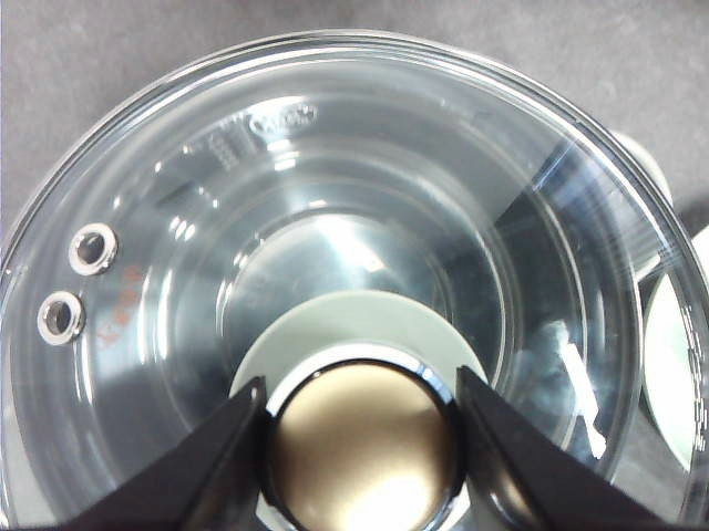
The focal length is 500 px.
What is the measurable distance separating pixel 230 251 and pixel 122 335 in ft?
0.28

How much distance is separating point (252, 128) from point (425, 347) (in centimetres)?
12.3

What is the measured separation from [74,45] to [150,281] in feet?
0.69

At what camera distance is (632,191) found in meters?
0.17

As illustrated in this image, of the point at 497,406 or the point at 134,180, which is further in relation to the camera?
the point at 134,180

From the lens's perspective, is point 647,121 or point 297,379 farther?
point 647,121

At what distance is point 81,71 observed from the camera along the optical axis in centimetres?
32.4

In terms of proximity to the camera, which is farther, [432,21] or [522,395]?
[432,21]

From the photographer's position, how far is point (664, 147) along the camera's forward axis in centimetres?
35.0

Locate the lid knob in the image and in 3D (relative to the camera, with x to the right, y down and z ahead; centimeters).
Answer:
(367, 448), at (0.0, 3.2, 8.9)

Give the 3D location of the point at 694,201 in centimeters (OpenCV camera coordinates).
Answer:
(22.5, -4.4, 35.0)

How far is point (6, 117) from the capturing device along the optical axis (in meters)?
0.32

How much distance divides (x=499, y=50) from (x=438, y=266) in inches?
6.47

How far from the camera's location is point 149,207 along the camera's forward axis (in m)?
0.19

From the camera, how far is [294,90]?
181mm

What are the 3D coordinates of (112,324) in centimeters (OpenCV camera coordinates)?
(-9.8, 2.3, 19.4)

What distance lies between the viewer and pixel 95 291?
0.604 feet

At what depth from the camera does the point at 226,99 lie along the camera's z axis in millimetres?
176
